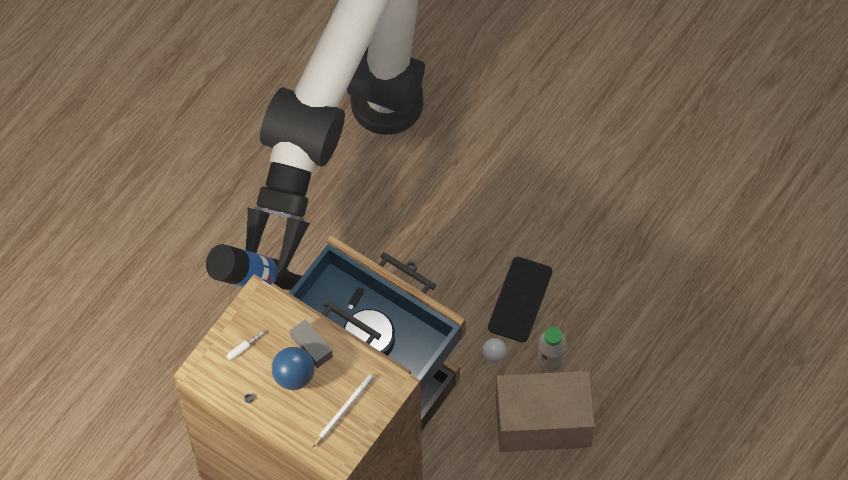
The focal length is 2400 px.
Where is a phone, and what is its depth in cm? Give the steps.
Location: (520, 299)
Opposite edges: (500, 292), (539, 306)
Size in pixels = sqrt((539 - 500)^2 + (306 - 292)^2) = 41 px
True size ≈ 7.5 cm
Depth = focal length * true size / size in pixels = 2400 * 7.5 / 41 = 439.0 cm
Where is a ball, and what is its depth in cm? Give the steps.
Location: (292, 368)
Opposite edges: (271, 368), (314, 368)
Size in pixels = 314 - 271 = 43 px
True size ≈ 6.6 cm
Depth = focal length * true size / size in pixels = 2400 * 6.6 / 43 = 368.4 cm
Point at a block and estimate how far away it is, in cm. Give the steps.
Location: (311, 343)
Opposite edges: (296, 326), (326, 361)
Size in pixels = sqrt((326 - 296)^2 + (361 - 326)^2) = 46 px
True size ≈ 7.4 cm
Depth = focal length * true size / size in pixels = 2400 * 7.4 / 46 = 386.1 cm
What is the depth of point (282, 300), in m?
3.786
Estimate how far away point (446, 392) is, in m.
4.061
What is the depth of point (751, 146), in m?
4.407
